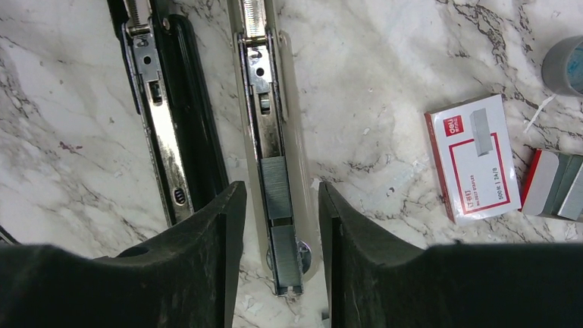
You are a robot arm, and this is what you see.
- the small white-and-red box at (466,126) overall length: 6.9 centimetres
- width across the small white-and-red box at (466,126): 4.1 centimetres
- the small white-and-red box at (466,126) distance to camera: 18.0 centimetres
